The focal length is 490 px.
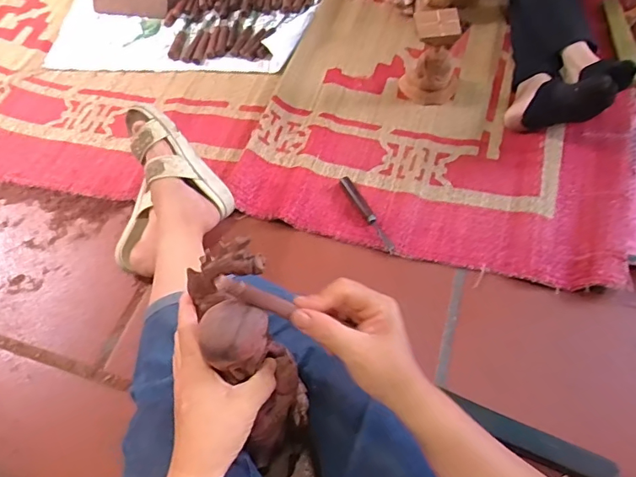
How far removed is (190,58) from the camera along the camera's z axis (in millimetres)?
1126

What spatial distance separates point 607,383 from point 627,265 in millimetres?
185

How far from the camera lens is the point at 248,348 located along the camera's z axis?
360 mm

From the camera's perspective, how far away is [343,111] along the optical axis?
1032 millimetres

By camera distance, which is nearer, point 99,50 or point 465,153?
point 465,153

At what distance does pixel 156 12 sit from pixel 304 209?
0.735m

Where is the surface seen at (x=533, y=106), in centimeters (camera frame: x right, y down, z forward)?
(41.1, -25.2, 93.0)

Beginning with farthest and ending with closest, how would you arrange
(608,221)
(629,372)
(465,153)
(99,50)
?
(99,50) > (465,153) > (608,221) > (629,372)

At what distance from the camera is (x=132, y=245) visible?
0.815m

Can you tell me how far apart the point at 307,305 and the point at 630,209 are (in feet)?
2.323

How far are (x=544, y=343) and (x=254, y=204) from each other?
540mm

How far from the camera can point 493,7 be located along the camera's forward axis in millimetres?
1142

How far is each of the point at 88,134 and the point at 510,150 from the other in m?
0.863

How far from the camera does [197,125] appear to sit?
1036mm

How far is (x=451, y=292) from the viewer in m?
0.787

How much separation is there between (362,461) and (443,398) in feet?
0.483

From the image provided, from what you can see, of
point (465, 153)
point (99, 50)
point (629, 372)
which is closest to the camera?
point (629, 372)

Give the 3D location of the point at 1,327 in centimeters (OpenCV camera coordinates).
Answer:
(-52.9, 14.9, 81.4)

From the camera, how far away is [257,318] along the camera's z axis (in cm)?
36.4

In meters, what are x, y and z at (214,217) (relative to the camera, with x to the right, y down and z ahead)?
(-0.169, -0.035, 0.795)

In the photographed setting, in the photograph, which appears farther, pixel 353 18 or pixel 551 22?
pixel 353 18

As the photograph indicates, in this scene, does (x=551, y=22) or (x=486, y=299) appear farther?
(x=551, y=22)

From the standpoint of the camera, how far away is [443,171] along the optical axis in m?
0.920
